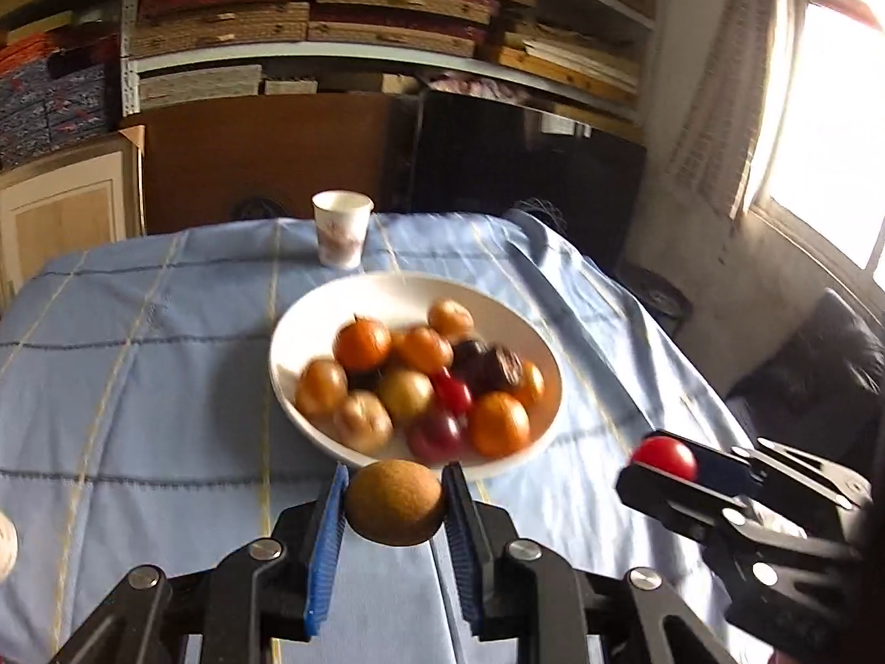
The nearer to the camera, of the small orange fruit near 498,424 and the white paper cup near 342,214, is the small orange fruit.
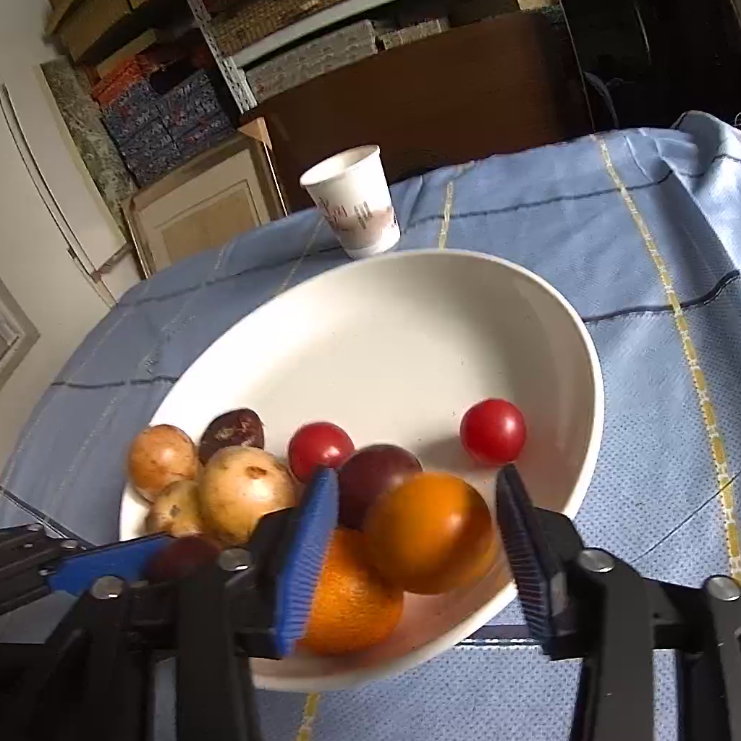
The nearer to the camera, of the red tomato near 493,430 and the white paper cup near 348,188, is the red tomato.
